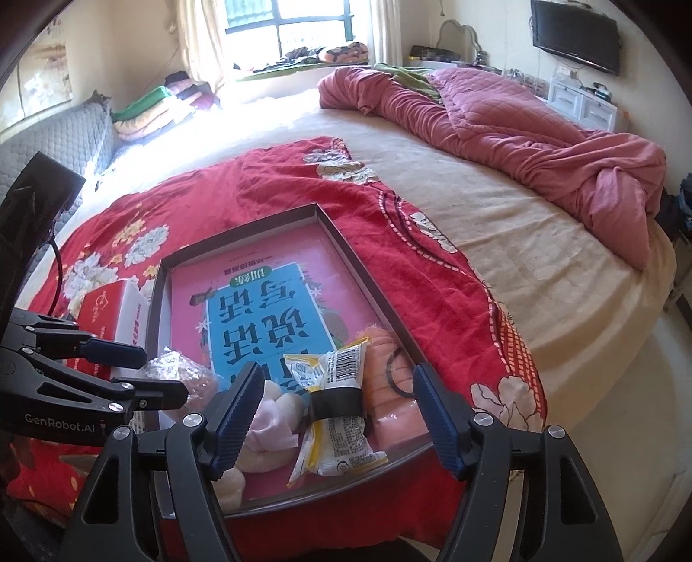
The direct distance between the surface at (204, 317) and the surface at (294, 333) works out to 10.5 cm.
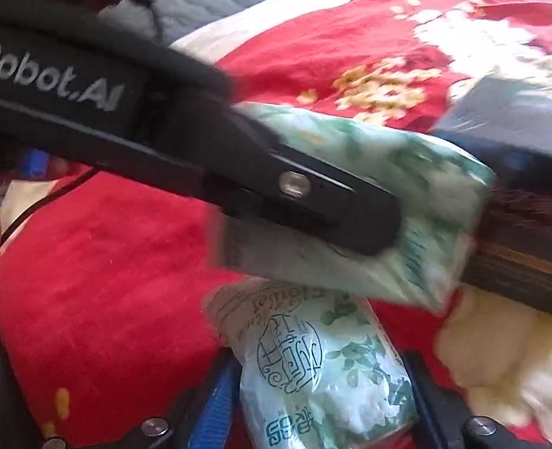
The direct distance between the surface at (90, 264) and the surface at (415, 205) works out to 19.8 cm.
